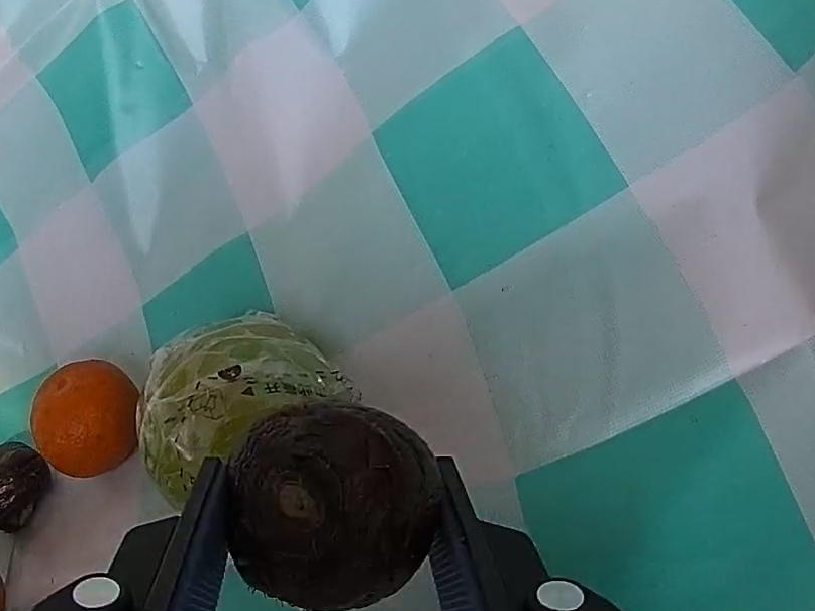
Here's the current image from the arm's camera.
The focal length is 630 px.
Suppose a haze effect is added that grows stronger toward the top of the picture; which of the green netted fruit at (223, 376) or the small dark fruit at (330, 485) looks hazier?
the green netted fruit
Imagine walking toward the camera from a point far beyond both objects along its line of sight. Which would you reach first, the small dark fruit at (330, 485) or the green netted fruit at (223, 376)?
the green netted fruit
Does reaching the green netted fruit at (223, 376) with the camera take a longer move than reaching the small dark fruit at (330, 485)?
yes
